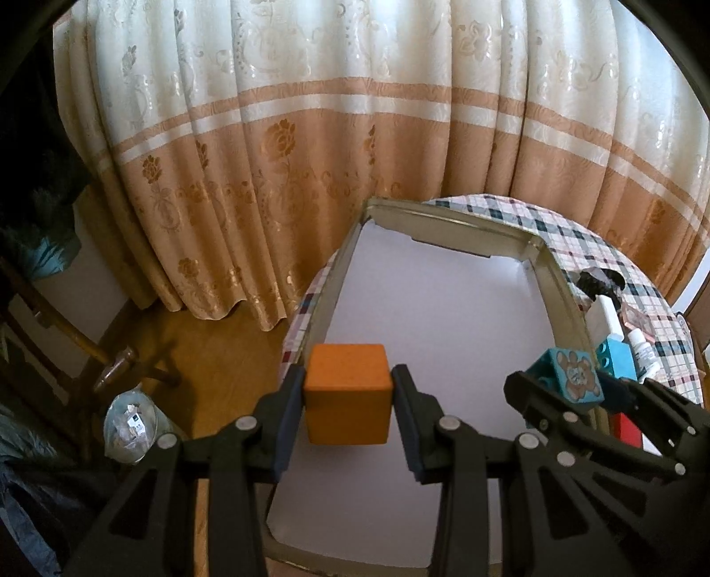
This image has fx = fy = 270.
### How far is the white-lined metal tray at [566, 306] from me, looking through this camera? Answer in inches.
6.9 in

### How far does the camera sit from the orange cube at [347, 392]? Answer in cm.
10.6 cm

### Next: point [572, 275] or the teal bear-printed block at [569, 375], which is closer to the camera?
The teal bear-printed block at [569, 375]

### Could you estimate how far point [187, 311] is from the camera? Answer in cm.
99.7 cm

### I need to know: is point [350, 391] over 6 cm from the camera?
Yes

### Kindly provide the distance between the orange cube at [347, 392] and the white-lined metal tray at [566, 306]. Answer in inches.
8.0 in

